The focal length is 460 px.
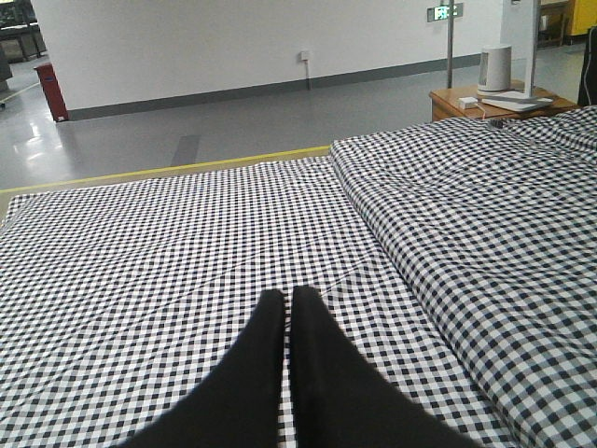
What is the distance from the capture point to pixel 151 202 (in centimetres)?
136.6

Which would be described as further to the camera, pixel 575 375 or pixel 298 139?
pixel 298 139

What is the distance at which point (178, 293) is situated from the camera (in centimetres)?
91.7

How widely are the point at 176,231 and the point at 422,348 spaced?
681mm

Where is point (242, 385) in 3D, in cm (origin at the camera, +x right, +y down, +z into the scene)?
(-0.7, 2.9, 7.4)

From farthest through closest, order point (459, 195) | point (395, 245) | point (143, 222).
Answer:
point (143, 222), point (459, 195), point (395, 245)

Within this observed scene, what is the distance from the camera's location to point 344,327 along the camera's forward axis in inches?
30.40

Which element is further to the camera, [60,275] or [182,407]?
[60,275]

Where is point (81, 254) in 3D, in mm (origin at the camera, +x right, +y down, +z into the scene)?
(-497, 121, 1119)

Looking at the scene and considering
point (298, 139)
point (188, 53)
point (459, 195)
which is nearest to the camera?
point (459, 195)

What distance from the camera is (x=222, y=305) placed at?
2.838 feet

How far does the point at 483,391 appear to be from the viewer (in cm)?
59.6

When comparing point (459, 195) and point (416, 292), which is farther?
point (459, 195)

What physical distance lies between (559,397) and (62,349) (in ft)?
2.462

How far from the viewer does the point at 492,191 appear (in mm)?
974

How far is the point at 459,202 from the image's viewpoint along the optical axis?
96.4 centimetres

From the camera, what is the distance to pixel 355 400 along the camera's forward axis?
6.9cm

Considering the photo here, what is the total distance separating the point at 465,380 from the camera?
0.642 metres

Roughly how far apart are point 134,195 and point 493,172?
101.7 centimetres

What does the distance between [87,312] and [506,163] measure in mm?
962

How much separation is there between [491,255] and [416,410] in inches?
30.95

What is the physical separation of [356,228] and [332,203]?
5.82 inches

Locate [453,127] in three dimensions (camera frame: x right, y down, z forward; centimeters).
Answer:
(48.2, -22.3, 134.4)
